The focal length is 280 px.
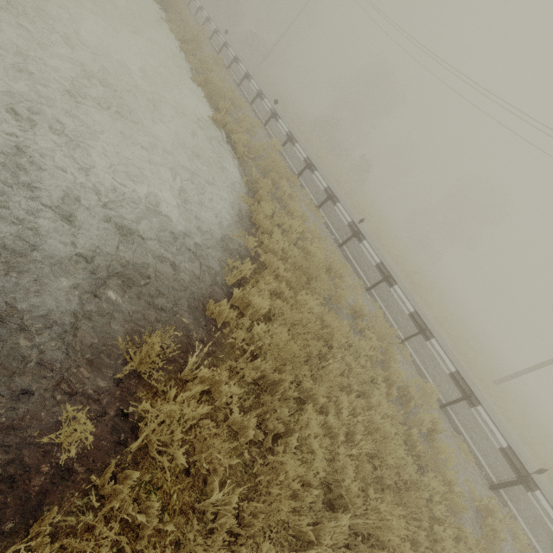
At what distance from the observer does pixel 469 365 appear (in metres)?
15.9

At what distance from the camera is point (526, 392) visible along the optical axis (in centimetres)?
2878

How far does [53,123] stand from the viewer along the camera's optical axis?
4.28 m

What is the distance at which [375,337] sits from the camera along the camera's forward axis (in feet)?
21.2

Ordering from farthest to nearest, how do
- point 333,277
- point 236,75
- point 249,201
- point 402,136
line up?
point 402,136 > point 236,75 > point 333,277 > point 249,201

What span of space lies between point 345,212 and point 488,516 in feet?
30.4

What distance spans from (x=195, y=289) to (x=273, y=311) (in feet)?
5.34

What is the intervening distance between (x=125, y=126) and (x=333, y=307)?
240 inches

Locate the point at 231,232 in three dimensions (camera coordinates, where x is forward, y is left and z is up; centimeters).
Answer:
(596, 98, 96)

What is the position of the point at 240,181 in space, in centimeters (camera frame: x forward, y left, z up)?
(812, 105, 278)

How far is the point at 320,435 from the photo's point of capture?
11.7ft

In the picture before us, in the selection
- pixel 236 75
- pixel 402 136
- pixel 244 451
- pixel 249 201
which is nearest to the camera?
pixel 244 451

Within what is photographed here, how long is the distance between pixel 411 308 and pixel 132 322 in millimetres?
8405

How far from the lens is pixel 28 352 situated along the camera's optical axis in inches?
90.9

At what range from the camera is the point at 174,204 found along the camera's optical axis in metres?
5.19

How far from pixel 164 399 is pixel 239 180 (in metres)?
6.74

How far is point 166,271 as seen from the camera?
3951 millimetres

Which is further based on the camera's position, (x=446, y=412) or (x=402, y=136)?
(x=402, y=136)

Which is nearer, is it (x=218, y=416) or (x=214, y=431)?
(x=214, y=431)

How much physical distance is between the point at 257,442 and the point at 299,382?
1.37 m

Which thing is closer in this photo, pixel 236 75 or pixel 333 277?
pixel 333 277

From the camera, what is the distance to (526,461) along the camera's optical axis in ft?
35.1
